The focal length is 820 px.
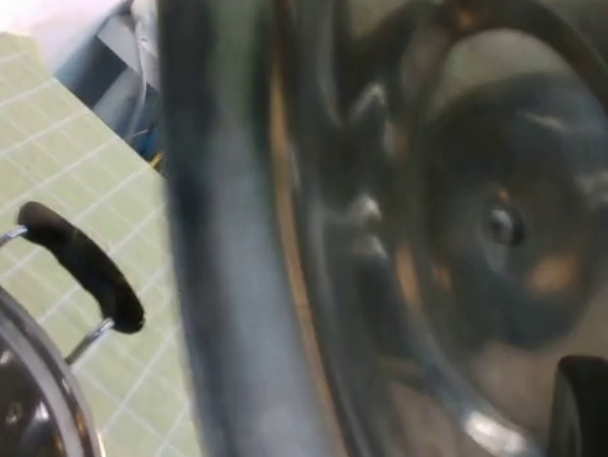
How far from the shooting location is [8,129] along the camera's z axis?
2.381ft

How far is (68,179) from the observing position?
2.384 ft

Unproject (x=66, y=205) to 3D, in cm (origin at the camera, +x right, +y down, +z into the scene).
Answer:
(-19.6, -1.9, 69.9)

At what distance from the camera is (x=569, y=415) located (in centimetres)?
9.7

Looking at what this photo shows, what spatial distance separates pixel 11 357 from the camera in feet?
1.22

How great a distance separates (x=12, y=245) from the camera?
2.052 ft

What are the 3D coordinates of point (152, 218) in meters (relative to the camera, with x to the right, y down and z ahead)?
(-0.138, -0.010, 0.765)

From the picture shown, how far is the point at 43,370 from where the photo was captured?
1.209 ft

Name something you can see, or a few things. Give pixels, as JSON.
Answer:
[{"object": "black side handle", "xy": [84, 264]}, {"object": "underside", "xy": [506, 148]}]

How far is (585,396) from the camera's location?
97mm

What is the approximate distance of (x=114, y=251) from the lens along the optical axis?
696mm
